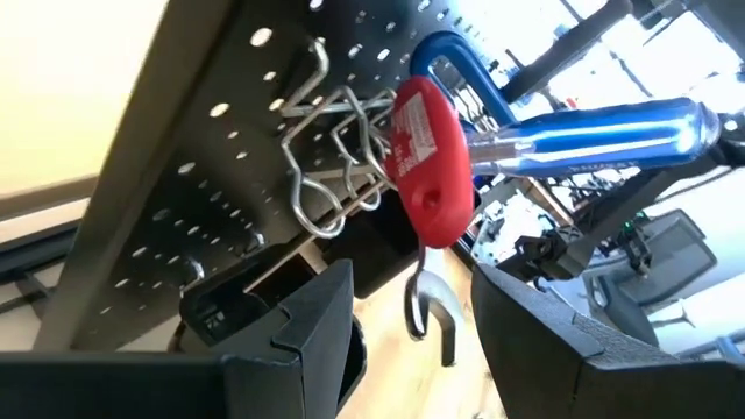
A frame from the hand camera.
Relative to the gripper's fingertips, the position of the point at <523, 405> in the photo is lower.
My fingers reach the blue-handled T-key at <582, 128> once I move 6 cm to the right, 4 cm up and 4 cm forward.
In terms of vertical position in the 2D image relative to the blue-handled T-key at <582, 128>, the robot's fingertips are further down.
